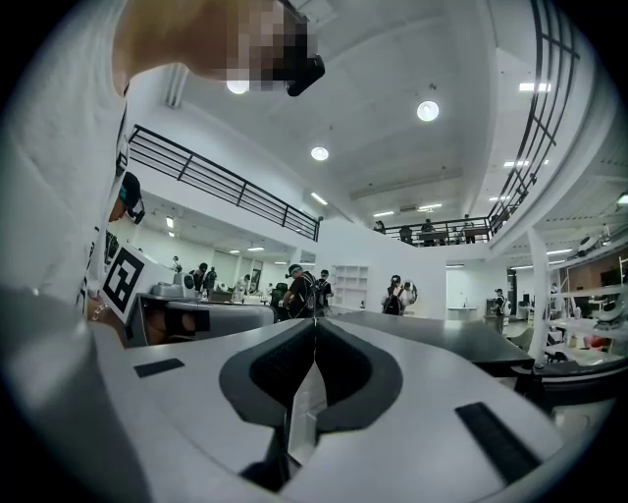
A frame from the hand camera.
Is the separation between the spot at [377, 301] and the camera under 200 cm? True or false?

false

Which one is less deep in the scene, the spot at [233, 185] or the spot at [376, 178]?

the spot at [233, 185]

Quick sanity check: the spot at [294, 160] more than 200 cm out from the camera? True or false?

true

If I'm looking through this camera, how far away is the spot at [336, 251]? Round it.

about 459 cm

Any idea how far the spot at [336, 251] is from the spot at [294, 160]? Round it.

about 340 cm

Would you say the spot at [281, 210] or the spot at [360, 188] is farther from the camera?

the spot at [360, 188]

